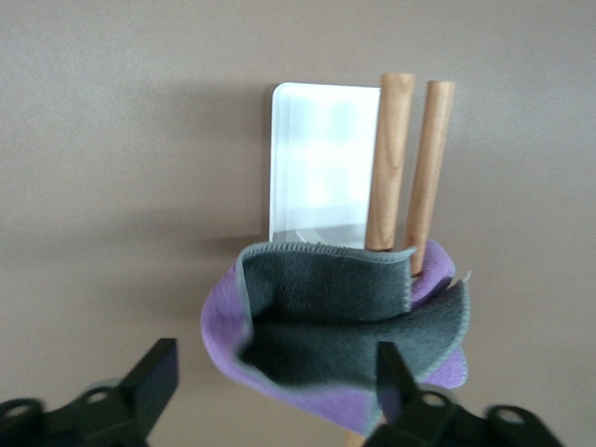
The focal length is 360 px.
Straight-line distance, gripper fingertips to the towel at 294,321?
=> about 3.4cm
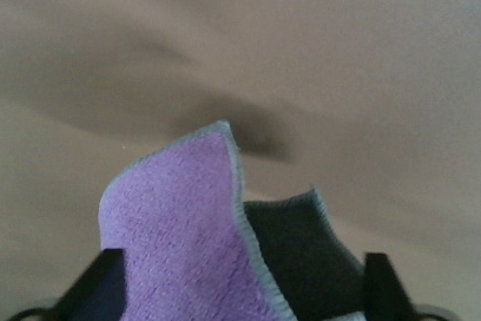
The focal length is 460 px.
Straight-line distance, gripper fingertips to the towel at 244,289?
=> about 0.6cm
